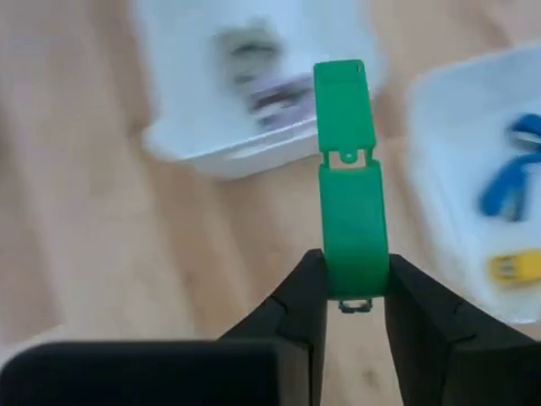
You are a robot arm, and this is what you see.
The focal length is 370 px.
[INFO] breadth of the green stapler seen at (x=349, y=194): 16 millimeters.
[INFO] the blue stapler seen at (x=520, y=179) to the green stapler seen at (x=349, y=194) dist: 200 millimeters.
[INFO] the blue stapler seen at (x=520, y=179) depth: 251 millimeters.
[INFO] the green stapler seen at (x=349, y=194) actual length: 67 millimeters.
